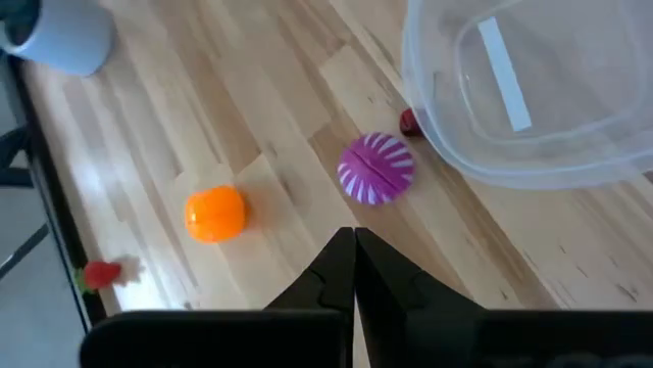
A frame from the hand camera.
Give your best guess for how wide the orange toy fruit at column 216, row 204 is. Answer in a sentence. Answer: Measured across, the orange toy fruit at column 216, row 204 comes to 5.1 centimetres.
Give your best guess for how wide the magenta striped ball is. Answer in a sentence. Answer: Measured across, the magenta striped ball comes to 5.5 centimetres.
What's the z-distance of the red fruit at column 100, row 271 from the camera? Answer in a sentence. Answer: Measured from the camera, the red fruit at column 100, row 271 is 36.6 centimetres away.
